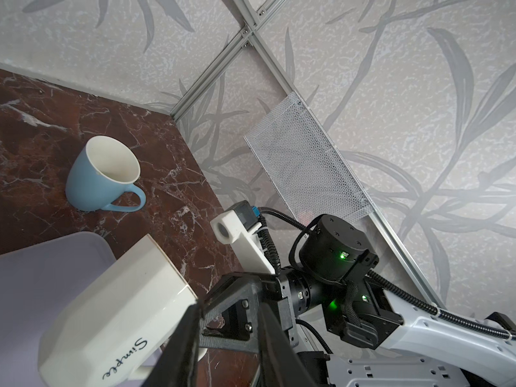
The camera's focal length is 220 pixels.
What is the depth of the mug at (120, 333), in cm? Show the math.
Physical span ≈ 6.9 cm
Opposite edges: (82, 292), (144, 360)
Apparent span = √((144 − 82)² + (360 − 292)²) = 92 px
Depth = focal length × physical span ÷ apparent span = 220 × 6.9 ÷ 92 = 16.5 cm
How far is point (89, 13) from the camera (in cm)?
42.8
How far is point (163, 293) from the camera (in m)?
0.168
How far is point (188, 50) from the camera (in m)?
0.643
